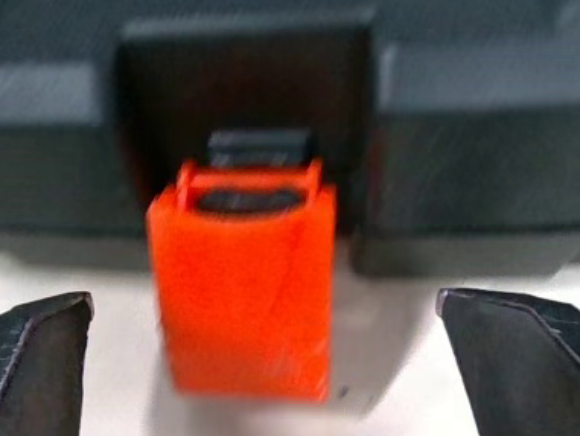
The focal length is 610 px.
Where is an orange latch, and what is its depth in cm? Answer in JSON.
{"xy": [241, 237], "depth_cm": 8.6}
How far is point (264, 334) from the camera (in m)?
0.095
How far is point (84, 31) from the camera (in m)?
0.084
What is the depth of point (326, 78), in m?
0.084
